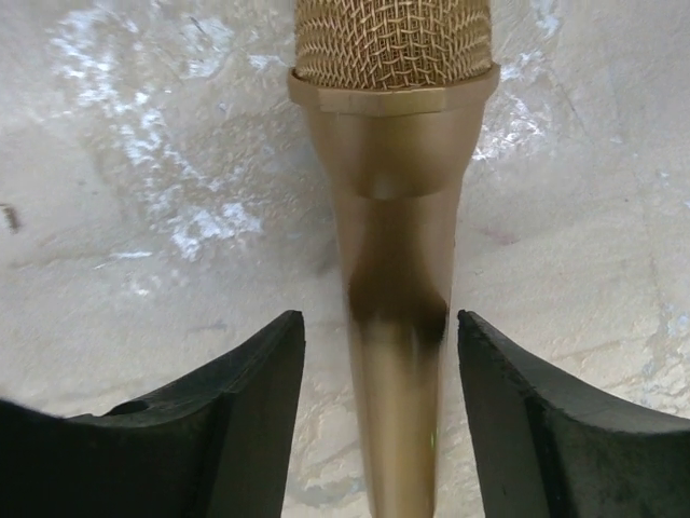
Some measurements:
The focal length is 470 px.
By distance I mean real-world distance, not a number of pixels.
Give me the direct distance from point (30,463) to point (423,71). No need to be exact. That's roughly 9 cm.
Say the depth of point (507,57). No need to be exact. That's 13 cm.
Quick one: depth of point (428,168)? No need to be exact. Approximately 11 cm.
